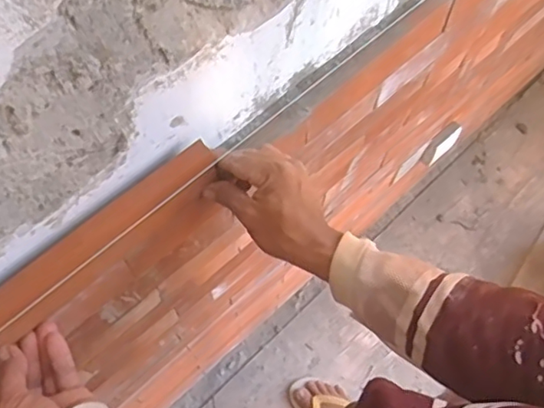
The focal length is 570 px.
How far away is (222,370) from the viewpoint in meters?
1.373

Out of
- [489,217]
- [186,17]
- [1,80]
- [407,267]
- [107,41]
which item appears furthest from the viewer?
[489,217]

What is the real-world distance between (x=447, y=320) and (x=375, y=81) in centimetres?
32.0

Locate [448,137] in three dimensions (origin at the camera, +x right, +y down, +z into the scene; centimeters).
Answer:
(39.2, -14.7, 126.7)

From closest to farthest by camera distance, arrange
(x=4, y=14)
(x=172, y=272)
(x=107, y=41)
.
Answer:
(x=4, y=14) < (x=107, y=41) < (x=172, y=272)

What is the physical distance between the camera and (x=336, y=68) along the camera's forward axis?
1.956 feet

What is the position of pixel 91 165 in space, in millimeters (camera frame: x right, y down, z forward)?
(-137, -29, 434)

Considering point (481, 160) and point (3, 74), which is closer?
point (3, 74)

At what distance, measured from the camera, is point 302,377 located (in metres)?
1.366

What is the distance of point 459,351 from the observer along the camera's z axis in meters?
0.440

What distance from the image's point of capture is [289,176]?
19.62 inches

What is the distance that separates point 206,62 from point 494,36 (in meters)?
0.656

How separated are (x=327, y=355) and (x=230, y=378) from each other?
24.0 cm

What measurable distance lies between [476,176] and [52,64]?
4.706 ft

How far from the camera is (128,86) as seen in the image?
39.5cm

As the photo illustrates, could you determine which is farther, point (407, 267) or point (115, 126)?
point (407, 267)

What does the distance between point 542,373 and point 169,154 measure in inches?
13.46

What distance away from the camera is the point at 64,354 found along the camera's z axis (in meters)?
0.474

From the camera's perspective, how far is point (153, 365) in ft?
2.904

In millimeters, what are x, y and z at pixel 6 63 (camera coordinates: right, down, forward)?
(-140, -74, 303)

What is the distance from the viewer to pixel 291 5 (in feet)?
1.537

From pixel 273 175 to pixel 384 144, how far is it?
48.9 centimetres
